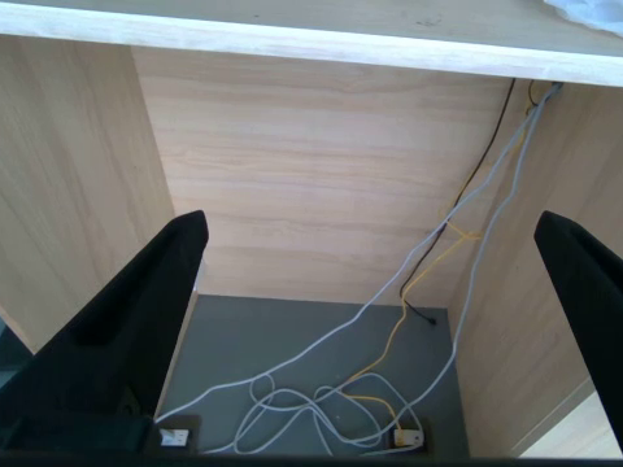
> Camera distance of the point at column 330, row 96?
approximately 0.811 meters
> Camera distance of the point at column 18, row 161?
approximately 0.545 meters
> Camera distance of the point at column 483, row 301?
approximately 0.965 meters
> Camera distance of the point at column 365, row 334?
approximately 1.170 meters
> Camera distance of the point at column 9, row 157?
approximately 0.534 meters
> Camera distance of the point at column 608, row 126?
approximately 0.584 meters
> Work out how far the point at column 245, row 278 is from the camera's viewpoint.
approximately 1.193 meters
